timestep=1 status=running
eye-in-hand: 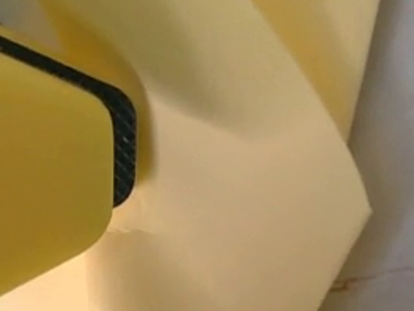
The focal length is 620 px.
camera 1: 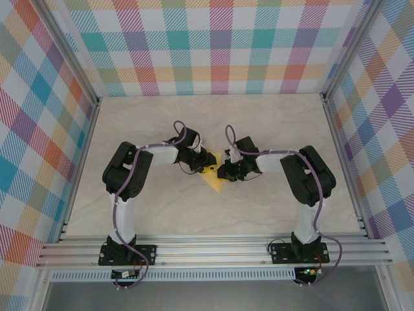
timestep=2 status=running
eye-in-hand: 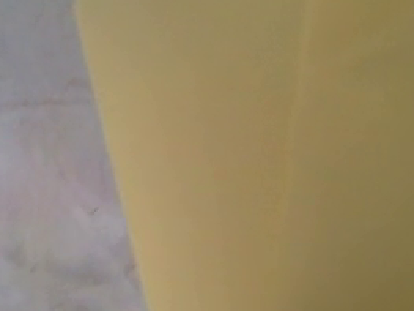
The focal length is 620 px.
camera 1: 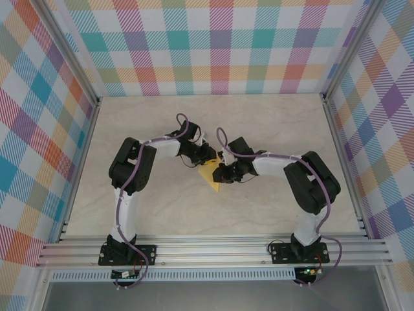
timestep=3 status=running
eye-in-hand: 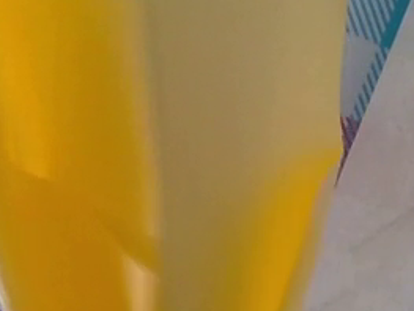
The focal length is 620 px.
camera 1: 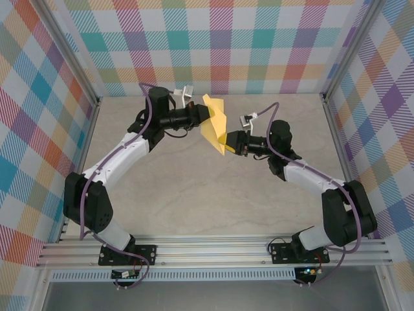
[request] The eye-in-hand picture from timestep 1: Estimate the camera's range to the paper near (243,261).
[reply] 7.4 centimetres
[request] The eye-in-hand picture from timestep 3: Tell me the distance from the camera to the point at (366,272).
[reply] 57.0 centimetres
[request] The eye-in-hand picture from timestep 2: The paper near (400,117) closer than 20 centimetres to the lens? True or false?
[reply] true
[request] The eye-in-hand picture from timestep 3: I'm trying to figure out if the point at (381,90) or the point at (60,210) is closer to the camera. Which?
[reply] the point at (60,210)
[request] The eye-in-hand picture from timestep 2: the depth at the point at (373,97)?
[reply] 9.0 centimetres
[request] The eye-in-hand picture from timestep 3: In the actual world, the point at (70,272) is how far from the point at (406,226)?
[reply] 50.9 centimetres
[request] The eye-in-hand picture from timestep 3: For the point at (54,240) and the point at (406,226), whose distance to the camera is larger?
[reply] the point at (406,226)
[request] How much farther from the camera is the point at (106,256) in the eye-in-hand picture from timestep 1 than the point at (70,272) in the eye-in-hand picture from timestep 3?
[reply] 2.9 centimetres
